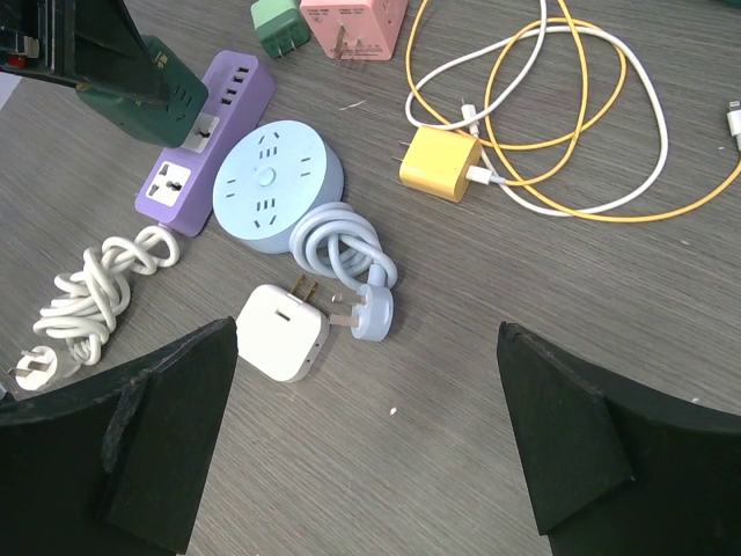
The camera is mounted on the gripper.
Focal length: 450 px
If this photo were cut into a left photo and a right photo, which one, left or right, would the dark green adapter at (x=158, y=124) mostly be missing from?
right
If the image is split into two equal columns numbered 0 and 1 from the left, which holds the purple power strip, column 0 or column 1?
column 0
If the image were rotated 90 degrees counterclockwise, would the yellow plug be below or above the purple power strip?
above
Which side of the dark green adapter is the midpoint between the dark green adapter and the yellow plug, right or left?
right
